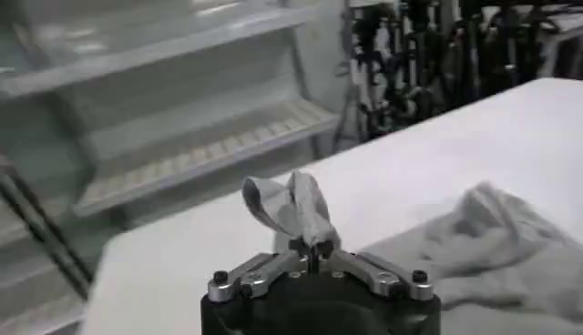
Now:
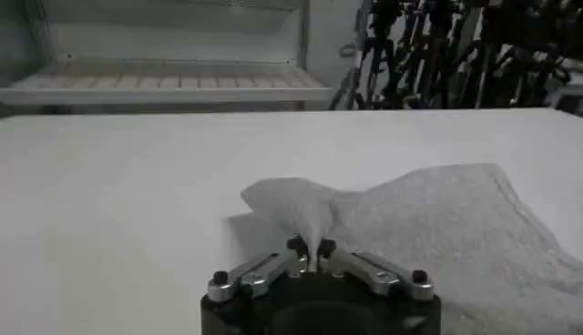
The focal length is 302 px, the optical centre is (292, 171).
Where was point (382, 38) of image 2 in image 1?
[370, 53]
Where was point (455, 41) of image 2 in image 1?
[438, 25]
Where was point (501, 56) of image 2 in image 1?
[486, 25]
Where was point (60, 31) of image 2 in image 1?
[97, 137]
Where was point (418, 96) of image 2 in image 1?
[418, 88]
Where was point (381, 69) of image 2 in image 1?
[377, 82]
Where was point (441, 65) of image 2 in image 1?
[430, 54]
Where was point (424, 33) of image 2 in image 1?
[406, 32]
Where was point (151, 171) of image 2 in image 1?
[236, 261]
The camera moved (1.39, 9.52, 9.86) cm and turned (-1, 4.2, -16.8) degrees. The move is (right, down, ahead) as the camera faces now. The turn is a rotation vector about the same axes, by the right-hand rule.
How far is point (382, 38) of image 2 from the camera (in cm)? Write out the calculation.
Match in image 1: (370, 53)
Lens distortion: small
With the camera's turn undone = (370, 53) rotated by (1, -4.2, 16.8) degrees = (378, 73)
Shift in y = 73 - 38 = 35 px
Pixels from centre = 73 - 171 = -98 px
Depth = (focal length × move down - pixels from centre × move ahead) / shift = (302 × 9.52 - (-98) × 9.86) / 35 = (2875.04 - (-966.28)) / 35 = 3841.32 / 35 = 109.8 cm
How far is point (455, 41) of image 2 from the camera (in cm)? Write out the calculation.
Match in image 1: (438, 25)
Lens distortion: small
With the camera's turn undone = (438, 25) rotated by (1, -4.2, 16.8) degrees = (448, 68)
Shift in y = 68 - 41 = 27 px
Pixels from centre = 68 - 171 = -103 px
Depth = (focal length × move down - pixels from centre × move ahead) / shift = (302 × 9.52 - (-103) × 9.86) / 27 = (2875.04 - (-1015.58)) / 27 = 3890.62 / 27 = 144.1 cm
